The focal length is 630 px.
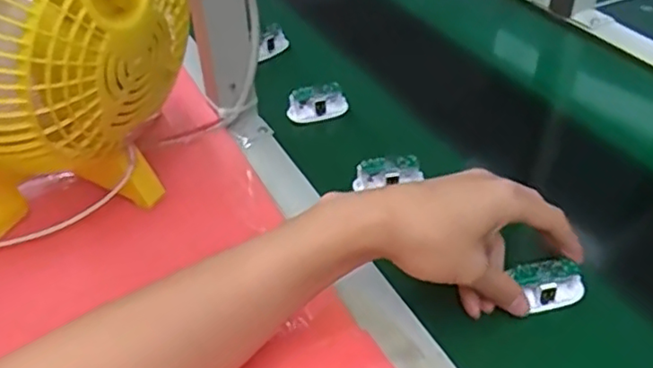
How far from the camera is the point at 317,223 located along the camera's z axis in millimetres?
366

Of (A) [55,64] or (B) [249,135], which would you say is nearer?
(A) [55,64]

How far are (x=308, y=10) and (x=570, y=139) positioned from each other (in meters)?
0.913

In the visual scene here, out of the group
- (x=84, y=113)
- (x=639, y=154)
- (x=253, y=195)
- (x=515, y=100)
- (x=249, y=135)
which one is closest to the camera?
(x=84, y=113)

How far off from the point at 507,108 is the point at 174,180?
1.086 metres

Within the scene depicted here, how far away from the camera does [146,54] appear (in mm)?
418

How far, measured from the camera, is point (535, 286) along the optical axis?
16.91 inches

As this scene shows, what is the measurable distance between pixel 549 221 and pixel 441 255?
8.1 centimetres

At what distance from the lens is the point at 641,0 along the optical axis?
76.5 centimetres

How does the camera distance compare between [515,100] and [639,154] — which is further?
[515,100]

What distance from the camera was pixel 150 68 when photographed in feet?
1.413

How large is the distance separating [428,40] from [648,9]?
0.878 metres

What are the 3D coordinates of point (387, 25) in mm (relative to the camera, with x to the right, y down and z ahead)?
(164, -422, 1685)

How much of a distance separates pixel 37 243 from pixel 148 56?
0.172 metres

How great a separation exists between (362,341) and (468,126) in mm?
1218

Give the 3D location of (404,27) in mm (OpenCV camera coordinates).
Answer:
(203, -409, 1652)

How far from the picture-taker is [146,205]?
508 mm

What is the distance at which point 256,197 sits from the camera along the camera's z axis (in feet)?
1.679

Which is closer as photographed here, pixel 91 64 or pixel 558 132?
pixel 91 64

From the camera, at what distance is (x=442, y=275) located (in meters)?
0.392

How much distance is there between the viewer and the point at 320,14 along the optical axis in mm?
1612

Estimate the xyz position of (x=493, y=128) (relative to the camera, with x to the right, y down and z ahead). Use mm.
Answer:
(397, -131, 1500)

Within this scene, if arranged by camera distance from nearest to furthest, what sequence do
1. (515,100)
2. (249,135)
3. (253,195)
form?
1. (253,195)
2. (249,135)
3. (515,100)
